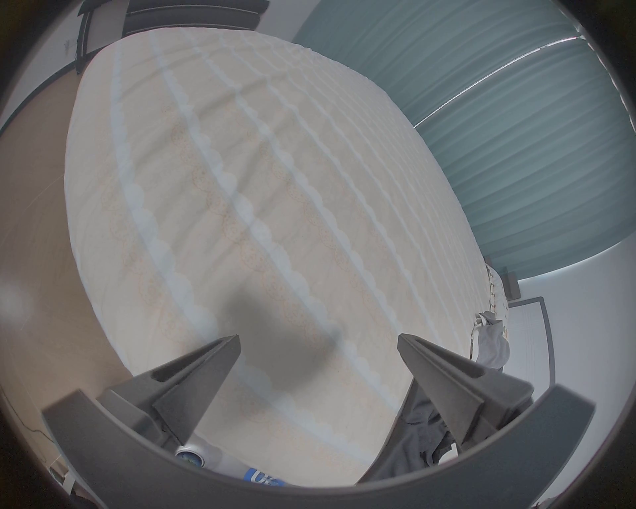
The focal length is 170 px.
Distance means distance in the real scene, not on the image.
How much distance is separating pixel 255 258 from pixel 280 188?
7.7 cm

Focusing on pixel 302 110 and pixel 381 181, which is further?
pixel 381 181

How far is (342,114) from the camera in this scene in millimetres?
294

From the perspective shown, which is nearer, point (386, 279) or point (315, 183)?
point (315, 183)

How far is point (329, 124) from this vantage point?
250 mm

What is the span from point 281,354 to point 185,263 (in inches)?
3.90

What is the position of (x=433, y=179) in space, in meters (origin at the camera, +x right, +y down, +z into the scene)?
(0.478, -0.312, 0.588)

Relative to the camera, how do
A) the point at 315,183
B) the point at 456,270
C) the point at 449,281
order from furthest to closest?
the point at 456,270, the point at 449,281, the point at 315,183

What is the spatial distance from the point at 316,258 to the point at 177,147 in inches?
6.69

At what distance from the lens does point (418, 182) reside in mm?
420

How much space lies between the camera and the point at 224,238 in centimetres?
12.4

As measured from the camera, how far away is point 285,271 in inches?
5.67

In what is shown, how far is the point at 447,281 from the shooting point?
13.84 inches

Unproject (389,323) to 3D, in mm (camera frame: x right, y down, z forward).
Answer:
(90, 86, 198)

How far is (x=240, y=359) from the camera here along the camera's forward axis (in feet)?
0.345

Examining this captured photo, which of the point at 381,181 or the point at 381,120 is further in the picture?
the point at 381,120

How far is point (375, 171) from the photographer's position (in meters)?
0.284

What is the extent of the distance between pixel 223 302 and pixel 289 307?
0.170 feet

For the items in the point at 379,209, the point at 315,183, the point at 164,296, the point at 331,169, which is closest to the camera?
the point at 164,296

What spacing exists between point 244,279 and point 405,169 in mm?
453

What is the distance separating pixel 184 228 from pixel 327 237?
0.131 meters

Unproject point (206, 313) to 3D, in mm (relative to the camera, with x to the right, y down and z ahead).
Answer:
(-77, 40, 103)

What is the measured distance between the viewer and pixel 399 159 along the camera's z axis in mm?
391
